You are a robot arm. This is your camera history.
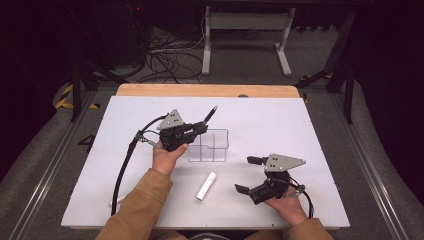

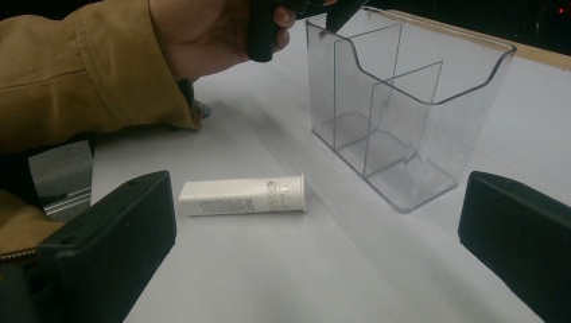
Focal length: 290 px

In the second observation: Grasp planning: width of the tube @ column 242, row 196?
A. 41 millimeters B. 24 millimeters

B.

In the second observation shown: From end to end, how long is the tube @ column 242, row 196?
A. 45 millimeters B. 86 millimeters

B.

